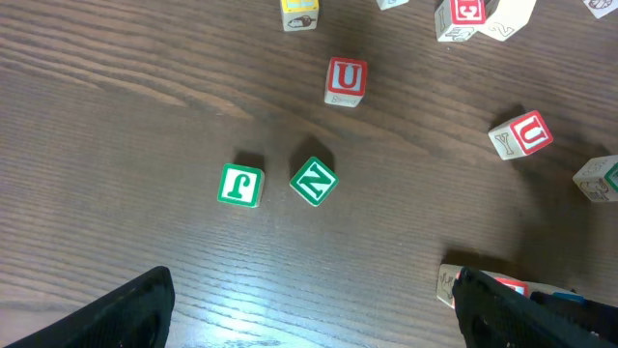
(1) How far do I shift left or right to line up with the block at pixel column 314, row 182?
Solution: Right by 0.003 metres
(2) Ignoring left-right and up-down, how far ahead of the fingers along the gripper's axis is the cube at pixel column 243, row 178?
Solution: 0.146 metres
(3) Say whether the cube at pixel column 243, row 178 is left of the gripper. Answer yes or no.
Solution: Yes
(4) How far ahead along the tool axis is the block at pixel column 314, row 182 from the TCP?
Solution: 0.148 metres
